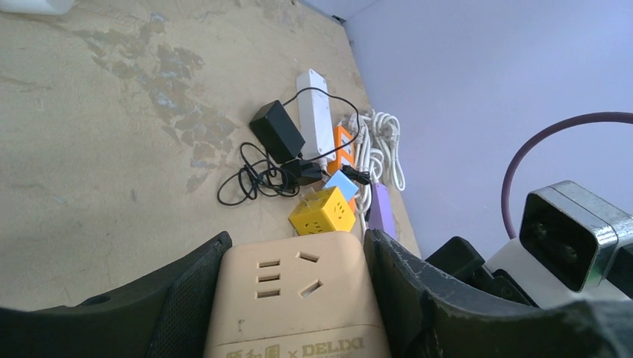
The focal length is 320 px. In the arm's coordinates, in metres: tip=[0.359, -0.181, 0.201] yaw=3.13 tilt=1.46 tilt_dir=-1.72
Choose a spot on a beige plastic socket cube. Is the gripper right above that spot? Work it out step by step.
Beige plastic socket cube: at (295, 306)
Where the gripper would land: (124, 292)
Gap right in the picture ≈ -0.029 m (as if seen from straight overhead; perspective puts the point's pixel right of the landing spot)
Gap up in the picture ≈ -0.039 m
Picture right, in the arm's axes = (cos(yaw), sin(yaw)) = (cos(3.13), sin(3.13)) = (-1.000, 0.012)
Picture up, in the arm's axes = (-sin(yaw), cos(yaw)) = (-0.012, -1.000)
Move = gap right × picture right + gap up × picture up = -0.029 × (-1.000, 0.012) + (-0.039) × (-0.012, -1.000) = (0.029, 0.039) m
Goal = tip + move = (0.359, -0.181) + (0.029, 0.039) = (0.388, -0.142) m
Length of the move = √(0.029² + 0.039²) = 0.049 m
Lined up (within 0.02 m)? 0.049 ≥ 0.02, so no
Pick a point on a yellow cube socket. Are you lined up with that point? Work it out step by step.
Yellow cube socket: at (322, 214)
Where the gripper would land: (124, 292)
Gap right in the picture ≈ 0.183 m
Gap up in the picture ≈ 0.120 m
Picture right, in the arm's axes = (cos(yaw), sin(yaw)) = (cos(3.13), sin(3.13)) = (-1.000, 0.012)
Picture up, in the arm's axes = (-sin(yaw), cos(yaw)) = (-0.012, -1.000)
Move = gap right × picture right + gap up × picture up = 0.183 × (-1.000, 0.012) + 0.120 × (-0.012, -1.000) = (-0.184, -0.118) m
Goal = tip + move = (0.359, -0.181) + (-0.184, -0.118) = (0.175, -0.299) m
Length of the move = √((-0.184)² + (-0.118)²) = 0.219 m
Lined up (within 0.02 m)? 0.219 ≥ 0.02, so no
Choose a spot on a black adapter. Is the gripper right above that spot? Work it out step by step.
Black adapter: at (275, 130)
Where the gripper would land: (124, 292)
Gap right in the picture ≈ 0.106 m
Gap up in the picture ≈ 0.213 m
Picture right, in the arm's axes = (cos(yaw), sin(yaw)) = (cos(3.13), sin(3.13)) = (-1.000, 0.012)
Picture up, in the arm's axes = (-sin(yaw), cos(yaw)) = (-0.012, -1.000)
Move = gap right × picture right + gap up × picture up = 0.106 × (-1.000, 0.012) + 0.213 × (-0.012, -1.000) = (-0.109, -0.212) m
Goal = tip + move = (0.359, -0.181) + (-0.109, -0.212) = (0.250, -0.393) m
Length of the move = √((-0.109)² + (-0.212)²) = 0.238 m
Lined up (within 0.02 m)? 0.238 ≥ 0.02, so no
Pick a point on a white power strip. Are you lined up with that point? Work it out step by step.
White power strip: at (313, 101)
Where the gripper would land: (124, 292)
Gap right in the picture ≈ 0.176 m
Gap up in the picture ≈ 0.323 m
Picture right, in the arm's axes = (cos(yaw), sin(yaw)) = (cos(3.13), sin(3.13)) = (-1.000, 0.012)
Picture up, in the arm's axes = (-sin(yaw), cos(yaw)) = (-0.012, -1.000)
Move = gap right × picture right + gap up × picture up = 0.176 × (-1.000, 0.012) + 0.323 × (-0.012, -1.000) = (-0.180, -0.321) m
Goal = tip + move = (0.359, -0.181) + (-0.180, -0.321) = (0.179, -0.502) m
Length of the move = √((-0.180)² + (-0.321)²) = 0.368 m
Lined up (within 0.02 m)? 0.368 ≥ 0.02, so no
